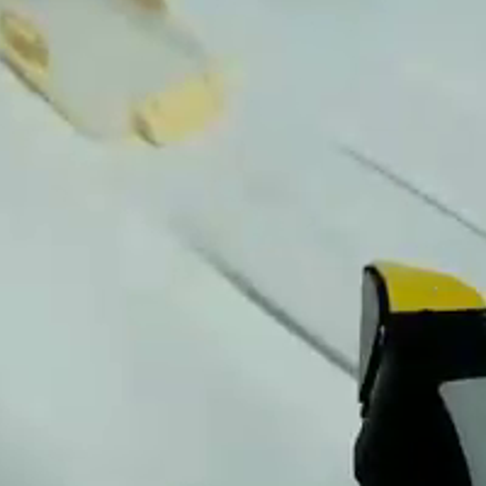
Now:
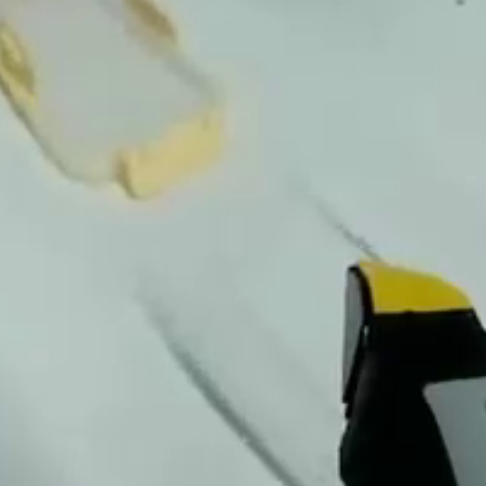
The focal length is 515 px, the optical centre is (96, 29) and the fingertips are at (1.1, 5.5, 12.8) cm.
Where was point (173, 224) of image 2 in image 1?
[195, 165]
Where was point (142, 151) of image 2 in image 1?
[155, 108]
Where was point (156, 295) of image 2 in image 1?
[188, 224]
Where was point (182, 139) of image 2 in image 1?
[187, 95]
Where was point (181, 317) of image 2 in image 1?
[214, 239]
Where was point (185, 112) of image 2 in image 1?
[186, 74]
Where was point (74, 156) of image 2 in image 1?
[91, 118]
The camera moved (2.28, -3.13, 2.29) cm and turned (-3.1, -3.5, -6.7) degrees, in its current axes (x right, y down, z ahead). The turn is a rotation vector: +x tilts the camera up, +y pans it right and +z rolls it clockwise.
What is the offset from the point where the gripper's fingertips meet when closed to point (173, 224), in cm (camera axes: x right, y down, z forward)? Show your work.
In image 1: (195, 165)
Lens distortion: too large to triangulate
Depth by eye: about 23.3 cm
Right of the camera: about 3.7 cm
Down from the camera: about 9.4 cm
From the fingertips = (right, down, depth) - fingertips = (3.7, 9.4, 23.3) - (1.1, 5.5, 12.8) = (2.6, 3.9, 10.5) cm
Between the fingers? no
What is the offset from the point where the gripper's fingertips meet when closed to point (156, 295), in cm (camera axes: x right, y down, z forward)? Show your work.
In image 1: (188, 224)
Lens distortion: too large to triangulate
Depth by eye: about 20.1 cm
Right of the camera: about 2.6 cm
Down from the camera: about 11.5 cm
From the fingertips = (right, down, depth) - fingertips = (2.6, 11.5, 20.1) - (1.1, 5.5, 12.8) = (1.5, 6.0, 7.3) cm
Between the fingers? no
